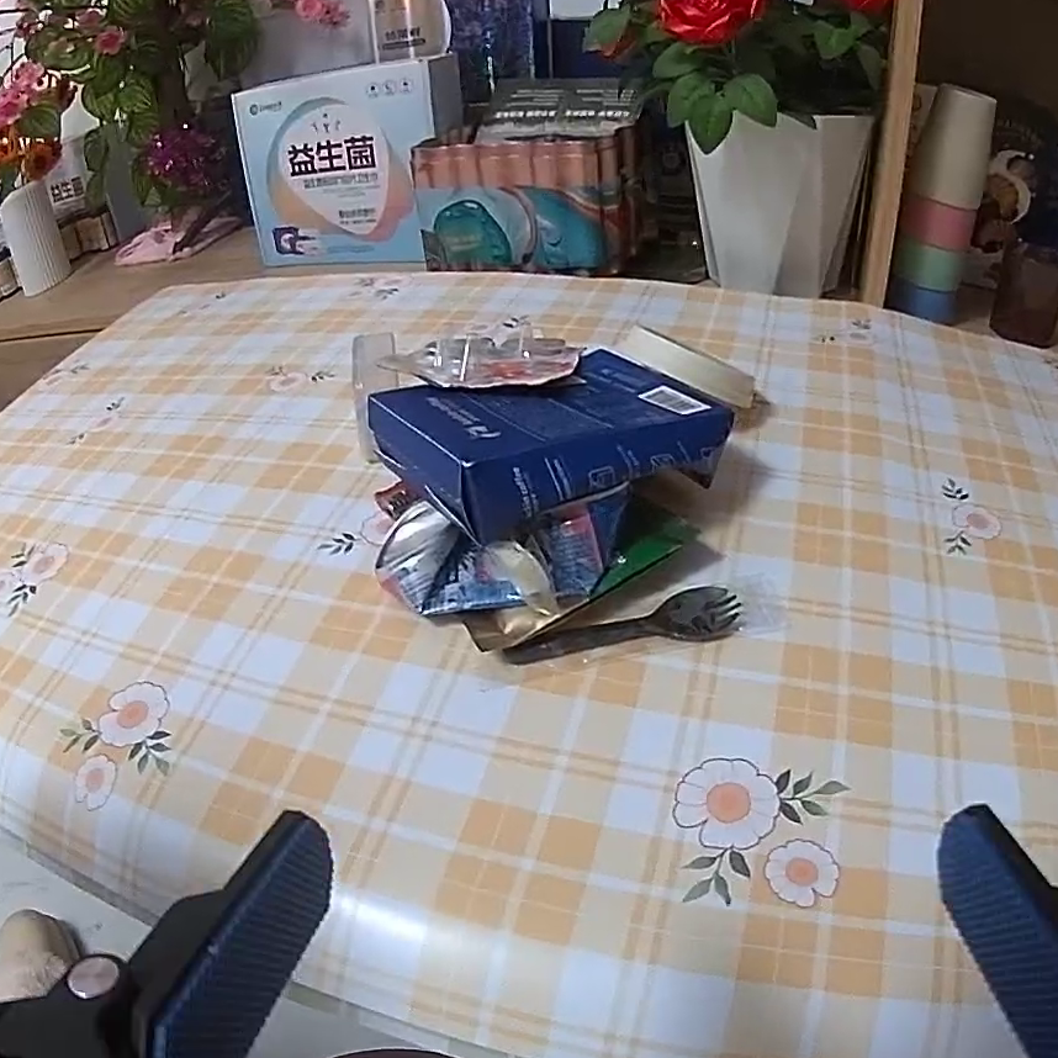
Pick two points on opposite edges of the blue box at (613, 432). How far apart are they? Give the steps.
Physical size ≈ 16.3 cm
Opposite edges: (398, 475), (730, 410)
Apparent size = √((730 − 398)² + (475 − 410)²) = 338 px
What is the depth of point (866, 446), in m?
0.443
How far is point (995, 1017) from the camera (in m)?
0.210
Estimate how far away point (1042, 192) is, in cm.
67.4
